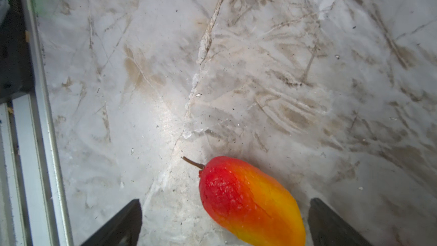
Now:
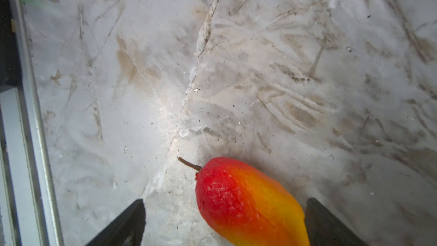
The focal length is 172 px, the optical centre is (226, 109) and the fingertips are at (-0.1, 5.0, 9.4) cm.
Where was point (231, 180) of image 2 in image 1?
[232, 175]
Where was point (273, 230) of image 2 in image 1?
[269, 219]
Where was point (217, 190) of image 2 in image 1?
[219, 185]
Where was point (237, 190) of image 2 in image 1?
[237, 184]
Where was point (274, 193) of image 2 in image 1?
[271, 188]
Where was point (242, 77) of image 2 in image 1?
[241, 82]
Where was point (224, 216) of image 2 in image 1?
[225, 208]
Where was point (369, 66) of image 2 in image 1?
[355, 72]
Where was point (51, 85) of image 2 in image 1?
[62, 92]
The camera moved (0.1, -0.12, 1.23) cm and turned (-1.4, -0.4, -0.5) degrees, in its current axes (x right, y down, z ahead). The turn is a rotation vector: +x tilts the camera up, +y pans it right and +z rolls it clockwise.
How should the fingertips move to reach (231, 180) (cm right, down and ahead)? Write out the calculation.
Same point in image 1: (232, 175)
Lens distortion: small
Without the rotation = (232, 175) rotated by (1.4, 0.4, 0.5) degrees = (233, 170)
Shift in y = 170 − 180 = -10 px
Pixels from centre = 170 − 109 = 61 px
Depth = (focal length × move down − pixels from centre × move ahead) / shift = (172 × (-0.12) − 61 × 1.23) / (-10) = (-20.64 − 75.03) / (-10) = -95.67 / (-10) = 9.6 cm
Right of the camera ≈ 0.3 cm
Down from the camera ≈ 3.7 cm
Offset = (right, down, depth) − fingertips = (0.3, 3.7, 9.6) − (-0.1, 5.0, 9.4) = (0.4, -1.3, 0.2) cm
If I closed now, would that point be between the fingertips? maybe
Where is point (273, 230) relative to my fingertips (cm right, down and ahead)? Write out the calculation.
Same point in image 1: (269, 219)
Lens distortion: small
Without the rotation = (269, 219) rotated by (1.4, 0.4, 0.5) degrees = (269, 214)
Shift in y = 214 − 230 = -16 px
Pixels from centre = 214 − 109 = 105 px
Depth = (focal length × move down − pixels from centre × move ahead) / shift = (172 × (-0.12) − 105 × 1.23) / (-16) = (-20.64 − 129.15) / (-16) = -149.79 / (-16) = 9.4 cm
Right of the camera ≈ 2.6 cm
Down from the camera ≈ 6.2 cm
Offset = (right, down, depth) − fingertips = (2.6, 6.2, 9.4) − (-0.1, 5.0, 9.4) = (2.7, 1.2, 0.0) cm
If I closed now, would that point be between the fingertips? maybe
